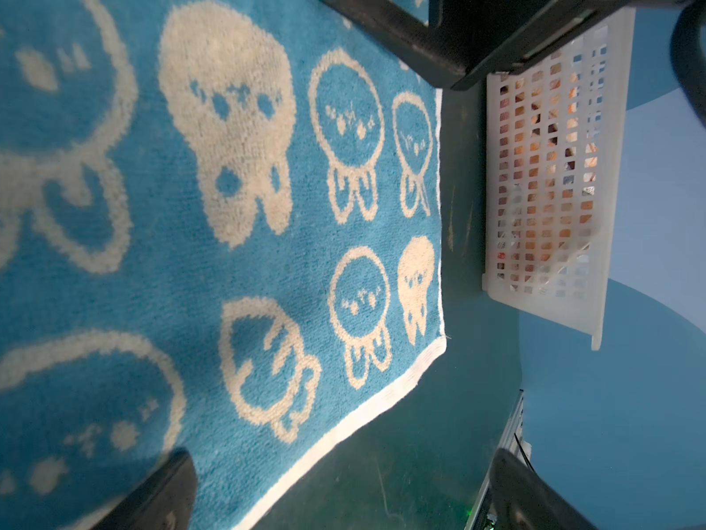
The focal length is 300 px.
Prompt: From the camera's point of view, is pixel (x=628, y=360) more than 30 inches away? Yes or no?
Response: No.

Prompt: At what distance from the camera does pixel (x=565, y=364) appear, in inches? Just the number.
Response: 21.2

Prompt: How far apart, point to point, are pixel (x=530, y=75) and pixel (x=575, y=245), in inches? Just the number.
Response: 5.6

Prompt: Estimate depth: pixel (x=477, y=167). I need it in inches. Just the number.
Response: 11.4

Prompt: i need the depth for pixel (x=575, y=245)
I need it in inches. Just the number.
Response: 10.6

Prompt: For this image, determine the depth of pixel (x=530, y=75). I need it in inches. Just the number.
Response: 10.4

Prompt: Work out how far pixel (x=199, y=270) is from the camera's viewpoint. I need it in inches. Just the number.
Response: 3.5

